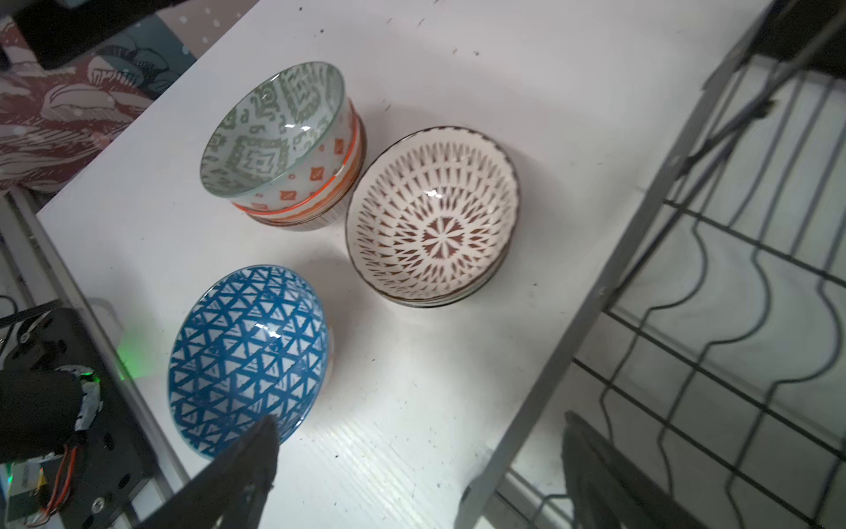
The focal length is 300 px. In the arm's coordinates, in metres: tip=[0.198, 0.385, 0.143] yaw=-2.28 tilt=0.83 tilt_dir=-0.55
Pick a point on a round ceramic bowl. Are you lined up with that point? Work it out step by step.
Round ceramic bowl: pixel (436, 195)
Going straight down, the gripper lands at: (451, 403)
Gap right in the picture ≈ -0.005 m
Gap up in the picture ≈ 0.141 m
Picture right, in the arm's axes = (cos(yaw), sin(yaw)) = (cos(-2.28), sin(-2.28)) = (-0.651, -0.759)
Picture up, in the arm's axes = (-sin(yaw), cos(yaw)) = (0.759, -0.651)
Move = gap right × picture right + gap up × picture up = -0.005 × (-0.651, -0.759) + 0.141 × (0.759, -0.651) = (0.110, -0.088) m
Target = tip + move = (0.198, 0.385) + (0.110, -0.088) = (0.308, 0.297) m
Distance to move = √(0.110² + (-0.088)²) = 0.141 m
Lined up (within 0.02 m)? 0.141 ≥ 0.02, so no
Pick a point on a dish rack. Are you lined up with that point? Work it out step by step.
Dish rack: pixel (697, 362)
Going straight down, the gripper lands at: (451, 403)
Gap right in the picture ≈ 0.154 m
Gap up in the picture ≈ 0.026 m
Picture right, in the arm's axes = (cos(yaw), sin(yaw)) = (cos(-2.28), sin(-2.28)) = (-0.651, -0.759)
Picture up, in the arm's axes = (-sin(yaw), cos(yaw)) = (0.759, -0.651)
Move = gap right × picture right + gap up × picture up = 0.154 × (-0.651, -0.759) + 0.026 × (0.759, -0.651) = (-0.081, -0.134) m
Target = tip + move = (0.198, 0.385) + (-0.081, -0.134) = (0.117, 0.251) m
Distance to move = √((-0.081)² + (-0.134)²) = 0.157 m
Lined up (within 0.02 m)? 0.157 ≥ 0.02, so no
